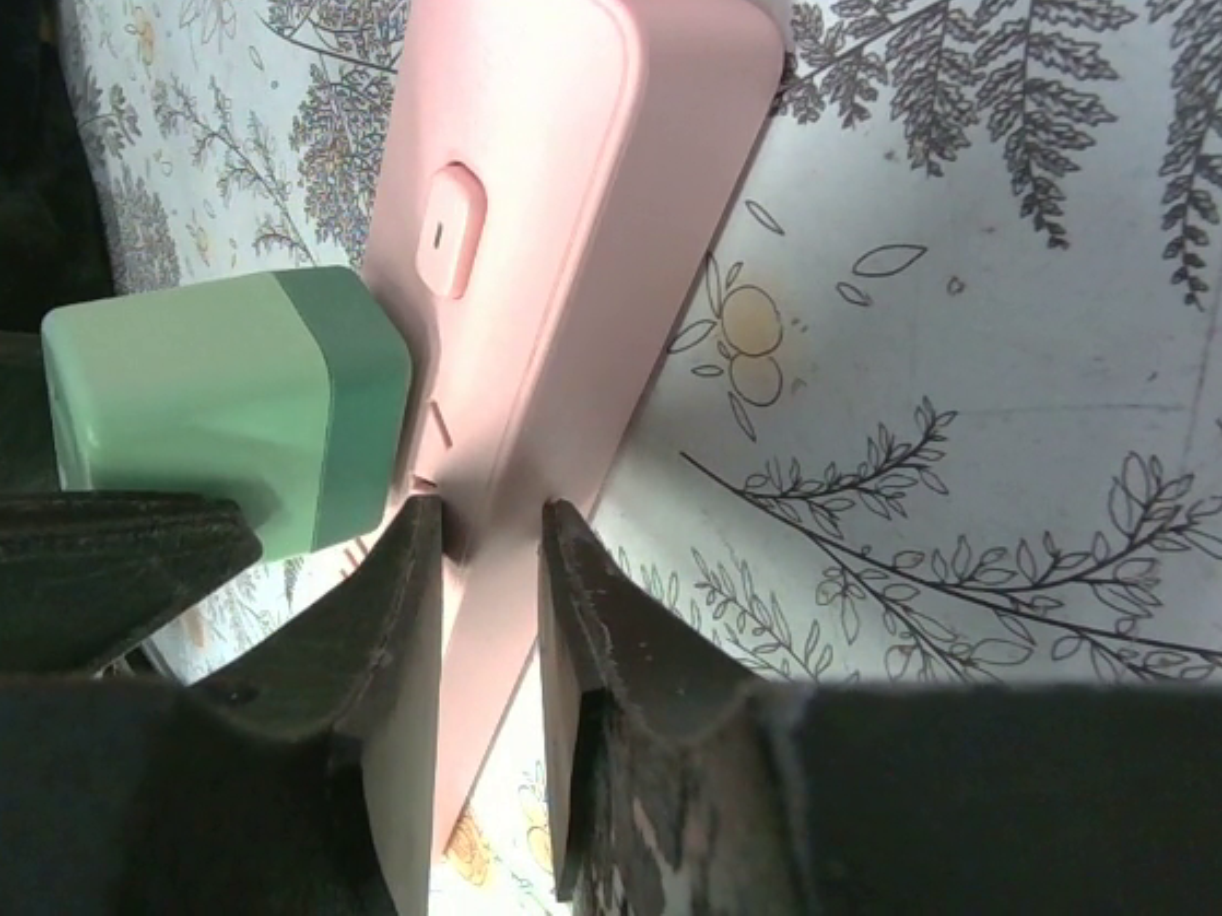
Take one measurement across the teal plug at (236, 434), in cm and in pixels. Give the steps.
Real size ≈ 3.4 cm
Opposite edges: (217, 281), (247, 521)
Size in the image = √((247 - 217)² + (521 - 281)²) = 242 px
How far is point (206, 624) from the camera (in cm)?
38.6
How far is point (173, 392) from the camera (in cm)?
11.7
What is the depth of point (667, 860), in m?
0.053
